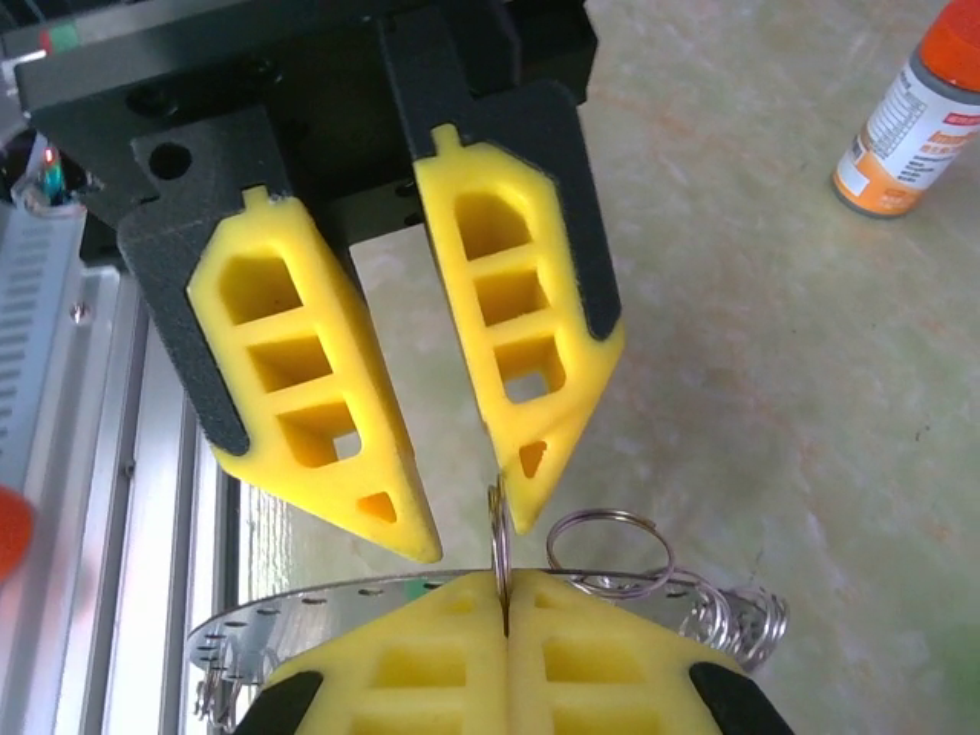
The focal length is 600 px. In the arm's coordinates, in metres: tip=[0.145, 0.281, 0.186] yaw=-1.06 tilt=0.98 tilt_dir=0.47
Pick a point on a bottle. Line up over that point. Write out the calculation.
Bottle: at (927, 118)
Where the gripper would land: (486, 682)
Error right in the picture ≈ 0.235 m
Error up in the picture ≈ 0.254 m
Picture right, in the arm's axes = (cos(yaw), sin(yaw)) = (cos(-1.06), sin(-1.06)) = (0.489, -0.872)
Picture up, in the arm's axes = (-sin(yaw), cos(yaw)) = (0.872, 0.489)
Move = error right · picture right + error up · picture up = 0.235 · (0.489, -0.872) + 0.254 · (0.872, 0.489) = (0.336, -0.081) m
Goal = tip + move = (0.145, 0.281) + (0.336, -0.081) = (0.481, 0.200) m
Distance to move = √(0.336² + (-0.081)²) = 0.346 m
Already lined up (within 0.02 m)? 0.346 ≥ 0.02, so no
